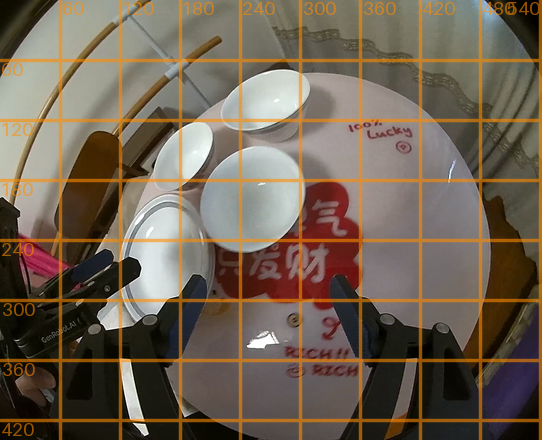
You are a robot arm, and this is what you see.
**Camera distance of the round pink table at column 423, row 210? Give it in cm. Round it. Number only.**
20

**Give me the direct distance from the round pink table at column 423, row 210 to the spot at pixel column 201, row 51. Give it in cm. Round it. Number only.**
119

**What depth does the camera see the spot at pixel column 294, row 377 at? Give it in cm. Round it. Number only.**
19

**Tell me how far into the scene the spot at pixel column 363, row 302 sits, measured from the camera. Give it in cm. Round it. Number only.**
8

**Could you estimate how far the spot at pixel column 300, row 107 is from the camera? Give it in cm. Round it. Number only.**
22

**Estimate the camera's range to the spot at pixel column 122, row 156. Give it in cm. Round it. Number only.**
113

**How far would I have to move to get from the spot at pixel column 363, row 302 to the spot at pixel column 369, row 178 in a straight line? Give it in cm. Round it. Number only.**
19

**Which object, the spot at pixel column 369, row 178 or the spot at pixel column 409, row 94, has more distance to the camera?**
spot at pixel column 409, row 94

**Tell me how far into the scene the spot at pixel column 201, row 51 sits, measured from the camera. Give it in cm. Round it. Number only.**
79

